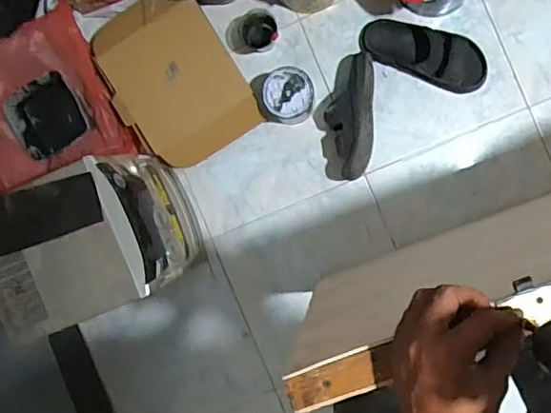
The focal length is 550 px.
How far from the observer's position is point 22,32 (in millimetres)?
1303

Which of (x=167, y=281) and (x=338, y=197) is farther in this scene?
(x=338, y=197)

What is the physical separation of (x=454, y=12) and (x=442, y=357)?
1.04m

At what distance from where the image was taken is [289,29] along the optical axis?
1.28 meters

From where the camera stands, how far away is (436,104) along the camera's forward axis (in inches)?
49.72

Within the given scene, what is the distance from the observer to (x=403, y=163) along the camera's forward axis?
1.27 metres

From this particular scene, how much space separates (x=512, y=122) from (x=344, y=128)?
401mm

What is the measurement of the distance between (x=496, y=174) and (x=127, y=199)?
822 millimetres

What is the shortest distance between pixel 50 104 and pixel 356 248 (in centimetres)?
79.6

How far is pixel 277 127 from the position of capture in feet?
4.25

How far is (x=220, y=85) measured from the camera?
126.2 cm

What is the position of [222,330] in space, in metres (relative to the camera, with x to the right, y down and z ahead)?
(-0.130, 0.306, 1.343)

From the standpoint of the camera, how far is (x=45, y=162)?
1.29 meters

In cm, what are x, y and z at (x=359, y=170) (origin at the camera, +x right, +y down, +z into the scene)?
(18.8, -8.0, 121.2)

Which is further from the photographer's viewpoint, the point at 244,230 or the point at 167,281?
the point at 244,230

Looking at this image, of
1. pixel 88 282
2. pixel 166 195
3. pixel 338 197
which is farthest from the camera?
pixel 338 197

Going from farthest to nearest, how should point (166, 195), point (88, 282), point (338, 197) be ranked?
point (338, 197) → point (166, 195) → point (88, 282)

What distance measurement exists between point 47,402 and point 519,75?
4.149 feet

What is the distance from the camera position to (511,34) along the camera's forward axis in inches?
48.90

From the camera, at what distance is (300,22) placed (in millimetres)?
1276

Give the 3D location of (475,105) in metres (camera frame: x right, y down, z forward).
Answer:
(0.460, -0.234, 1.256)

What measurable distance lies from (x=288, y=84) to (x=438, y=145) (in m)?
0.38

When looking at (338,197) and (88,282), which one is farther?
(338,197)
